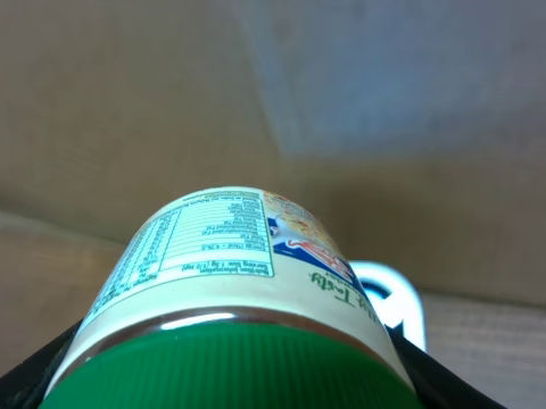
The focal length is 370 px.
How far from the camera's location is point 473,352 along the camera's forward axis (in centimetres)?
22.7

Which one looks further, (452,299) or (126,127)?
(452,299)

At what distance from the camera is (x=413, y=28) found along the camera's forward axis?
13.3 cm

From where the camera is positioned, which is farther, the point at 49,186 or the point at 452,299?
the point at 49,186

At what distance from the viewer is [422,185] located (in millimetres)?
189

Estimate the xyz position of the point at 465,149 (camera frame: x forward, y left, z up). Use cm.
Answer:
(16.6, -8.2, 2.4)

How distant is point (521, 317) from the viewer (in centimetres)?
23.4

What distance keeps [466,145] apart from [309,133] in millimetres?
68

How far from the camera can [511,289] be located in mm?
232

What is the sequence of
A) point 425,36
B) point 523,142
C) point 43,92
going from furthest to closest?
point 43,92, point 523,142, point 425,36

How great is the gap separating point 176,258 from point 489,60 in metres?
0.128

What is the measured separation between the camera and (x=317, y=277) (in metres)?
0.074

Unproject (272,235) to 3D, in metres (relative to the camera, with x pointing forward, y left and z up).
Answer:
(0.082, 0.000, -0.007)

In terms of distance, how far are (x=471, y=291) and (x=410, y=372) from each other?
203 millimetres

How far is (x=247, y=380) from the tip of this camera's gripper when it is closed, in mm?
45

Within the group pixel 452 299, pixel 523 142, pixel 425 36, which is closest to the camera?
pixel 425 36

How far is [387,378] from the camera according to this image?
0.060 metres

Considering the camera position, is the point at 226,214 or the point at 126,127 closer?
the point at 226,214

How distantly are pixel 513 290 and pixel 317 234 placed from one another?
19.5 centimetres

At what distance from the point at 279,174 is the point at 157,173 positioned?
0.303 feet

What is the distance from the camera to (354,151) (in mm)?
186

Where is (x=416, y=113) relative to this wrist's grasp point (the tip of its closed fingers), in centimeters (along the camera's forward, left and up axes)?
(6.4, -6.9, 7.2)

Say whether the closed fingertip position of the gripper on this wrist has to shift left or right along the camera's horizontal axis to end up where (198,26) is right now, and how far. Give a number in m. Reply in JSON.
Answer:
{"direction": "left", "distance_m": 0.023}

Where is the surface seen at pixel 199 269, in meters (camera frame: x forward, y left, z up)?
(0.069, 0.014, -0.012)

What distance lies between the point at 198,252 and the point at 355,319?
0.033m

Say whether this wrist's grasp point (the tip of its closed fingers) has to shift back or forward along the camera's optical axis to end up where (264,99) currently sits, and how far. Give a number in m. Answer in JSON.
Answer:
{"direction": "forward", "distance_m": 0.082}

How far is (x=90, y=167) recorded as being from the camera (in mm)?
276
